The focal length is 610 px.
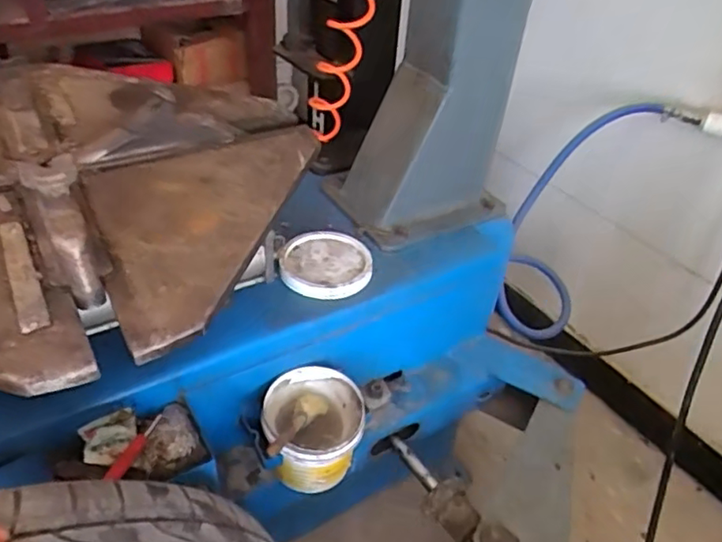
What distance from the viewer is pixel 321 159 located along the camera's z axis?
1.038 meters

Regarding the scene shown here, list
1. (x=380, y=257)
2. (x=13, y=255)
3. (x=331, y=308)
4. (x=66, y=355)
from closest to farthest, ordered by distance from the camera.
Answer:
(x=66, y=355)
(x=13, y=255)
(x=331, y=308)
(x=380, y=257)

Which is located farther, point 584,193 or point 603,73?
point 603,73

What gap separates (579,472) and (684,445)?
0.201m

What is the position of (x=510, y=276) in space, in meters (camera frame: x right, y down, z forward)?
(0.342, 0.014, 1.388)

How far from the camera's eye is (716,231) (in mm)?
1089

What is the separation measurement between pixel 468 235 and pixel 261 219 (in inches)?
17.02

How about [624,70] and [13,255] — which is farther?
[624,70]

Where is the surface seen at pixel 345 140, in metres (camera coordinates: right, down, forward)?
(-0.028, -0.242, 1.123)

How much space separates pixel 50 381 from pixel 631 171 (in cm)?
101.5

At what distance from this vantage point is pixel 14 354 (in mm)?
442

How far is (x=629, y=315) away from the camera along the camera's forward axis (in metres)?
1.262

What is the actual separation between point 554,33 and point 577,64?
0.114m

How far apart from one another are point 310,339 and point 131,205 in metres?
0.282

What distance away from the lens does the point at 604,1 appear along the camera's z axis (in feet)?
3.614

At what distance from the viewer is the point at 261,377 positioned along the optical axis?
75.2 cm

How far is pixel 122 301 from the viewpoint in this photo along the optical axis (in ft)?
1.616

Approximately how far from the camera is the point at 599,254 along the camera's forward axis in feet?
4.117

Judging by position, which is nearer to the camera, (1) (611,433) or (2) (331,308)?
(2) (331,308)

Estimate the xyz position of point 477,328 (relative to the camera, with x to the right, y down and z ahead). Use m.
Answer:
(0.197, 0.097, 1.027)

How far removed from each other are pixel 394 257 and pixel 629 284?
615 mm

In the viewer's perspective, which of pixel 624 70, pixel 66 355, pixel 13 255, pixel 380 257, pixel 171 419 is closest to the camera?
pixel 66 355

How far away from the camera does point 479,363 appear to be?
3.194 feet
